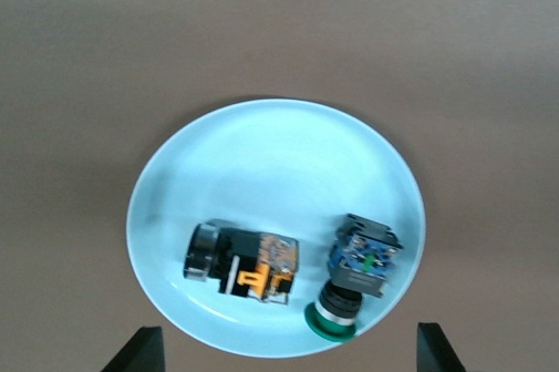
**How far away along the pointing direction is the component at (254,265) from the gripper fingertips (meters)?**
Still 0.089 m.

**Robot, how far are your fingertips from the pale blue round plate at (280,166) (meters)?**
The pale blue round plate at (280,166) is 0.125 m away.

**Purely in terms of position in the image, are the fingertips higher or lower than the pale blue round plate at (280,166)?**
In the image, the fingertips appear lower than the pale blue round plate at (280,166).

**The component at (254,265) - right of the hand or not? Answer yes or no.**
No

